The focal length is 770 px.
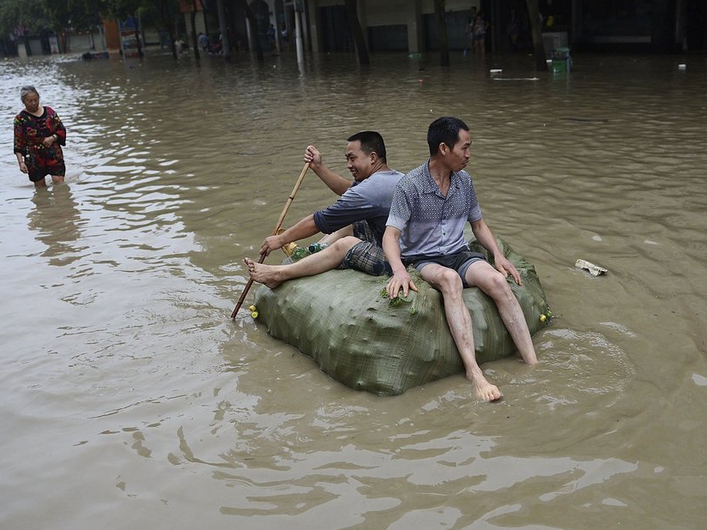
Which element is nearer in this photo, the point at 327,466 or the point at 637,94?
the point at 327,466

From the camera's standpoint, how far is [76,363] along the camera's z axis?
16.0ft

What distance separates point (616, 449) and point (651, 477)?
24 centimetres

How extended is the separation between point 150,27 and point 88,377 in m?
67.8

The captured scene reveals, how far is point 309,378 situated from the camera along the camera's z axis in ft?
14.4

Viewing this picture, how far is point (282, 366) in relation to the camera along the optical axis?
15.0 feet

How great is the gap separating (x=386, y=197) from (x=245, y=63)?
30392 millimetres

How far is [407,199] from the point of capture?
174 inches

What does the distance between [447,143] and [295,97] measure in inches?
582

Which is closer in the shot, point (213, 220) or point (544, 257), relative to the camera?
point (544, 257)

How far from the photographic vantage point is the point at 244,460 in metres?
3.63

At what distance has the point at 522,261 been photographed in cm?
500

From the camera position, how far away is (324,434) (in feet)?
12.4

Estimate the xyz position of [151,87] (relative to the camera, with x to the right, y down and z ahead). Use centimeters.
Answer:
(-646, -570, 2500)

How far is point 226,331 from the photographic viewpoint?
5.16 m

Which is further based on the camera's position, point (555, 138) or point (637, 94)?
point (637, 94)

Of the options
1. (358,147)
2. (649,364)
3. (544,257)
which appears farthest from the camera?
(544,257)

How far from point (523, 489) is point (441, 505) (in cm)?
36

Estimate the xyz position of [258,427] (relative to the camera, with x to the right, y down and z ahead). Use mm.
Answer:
(-482, 829, 3917)

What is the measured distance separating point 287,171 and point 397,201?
5.64 meters

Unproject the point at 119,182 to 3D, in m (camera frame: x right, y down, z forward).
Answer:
(-3.07, -1.09, 10.25)

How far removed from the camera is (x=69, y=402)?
4374mm

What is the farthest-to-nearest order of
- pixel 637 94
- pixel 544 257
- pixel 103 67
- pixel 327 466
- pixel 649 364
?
pixel 103 67, pixel 637 94, pixel 544 257, pixel 649 364, pixel 327 466
